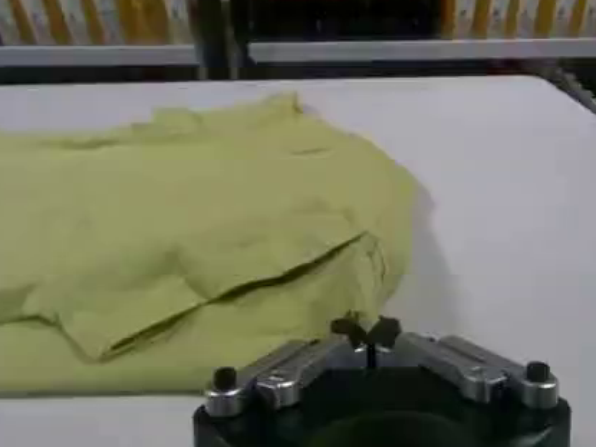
what is distance of the spot at 227,406 to the camera
Tell me briefly.
Answer:
The scene depth at the spot at 227,406 is 0.129 m.
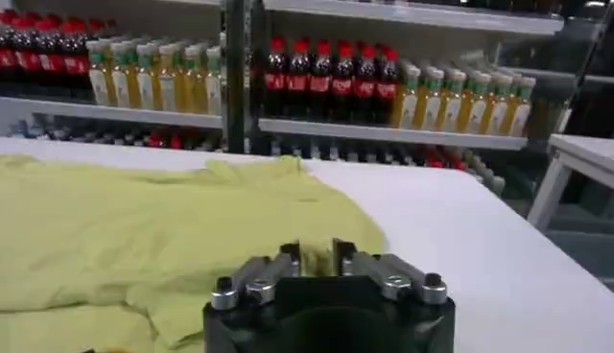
what is distance of the spot at 50,326 to the camera
Tell me briefly.
Answer:
The scene depth at the spot at 50,326 is 0.222 m.
